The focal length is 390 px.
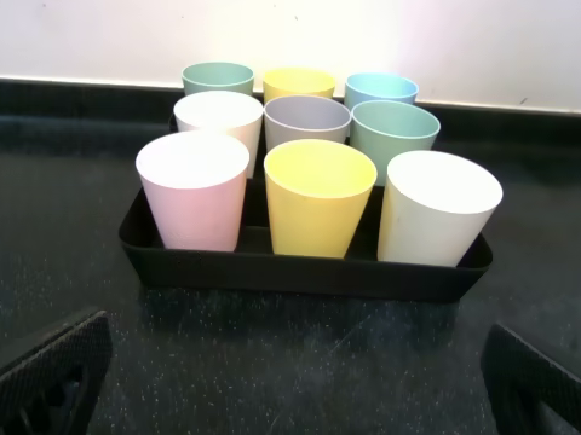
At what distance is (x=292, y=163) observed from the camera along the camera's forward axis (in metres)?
0.296

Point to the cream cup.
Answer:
[441, 206]

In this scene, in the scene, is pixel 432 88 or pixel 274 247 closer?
pixel 274 247

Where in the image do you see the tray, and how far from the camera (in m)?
(297, 272), 0.271 m

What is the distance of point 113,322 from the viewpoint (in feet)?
0.850

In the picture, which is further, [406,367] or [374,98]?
[374,98]

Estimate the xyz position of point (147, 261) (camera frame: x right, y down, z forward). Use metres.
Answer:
(-0.097, 0.030, 0.262)

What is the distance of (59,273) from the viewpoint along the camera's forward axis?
28.8 cm

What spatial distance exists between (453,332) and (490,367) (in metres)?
0.196

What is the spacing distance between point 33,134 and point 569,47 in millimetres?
622

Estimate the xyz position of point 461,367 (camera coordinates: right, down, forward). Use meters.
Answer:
(0.110, 0.097, 0.254)

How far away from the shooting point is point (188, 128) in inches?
12.22

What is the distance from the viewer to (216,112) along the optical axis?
343 mm

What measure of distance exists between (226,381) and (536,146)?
1.556 ft

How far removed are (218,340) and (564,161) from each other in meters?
0.477

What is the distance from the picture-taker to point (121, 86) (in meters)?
0.453

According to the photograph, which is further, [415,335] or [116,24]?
[116,24]

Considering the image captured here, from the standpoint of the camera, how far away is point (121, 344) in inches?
9.70

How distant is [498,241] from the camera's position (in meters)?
0.361
